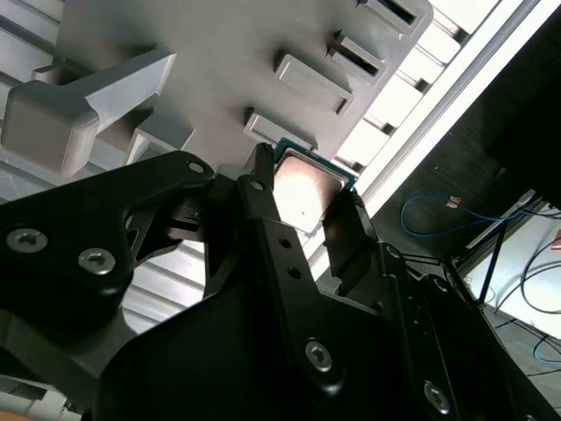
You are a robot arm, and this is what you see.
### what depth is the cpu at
Approximately 15.0 centimetres

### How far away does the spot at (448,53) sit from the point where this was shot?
Approximately 24.8 centimetres

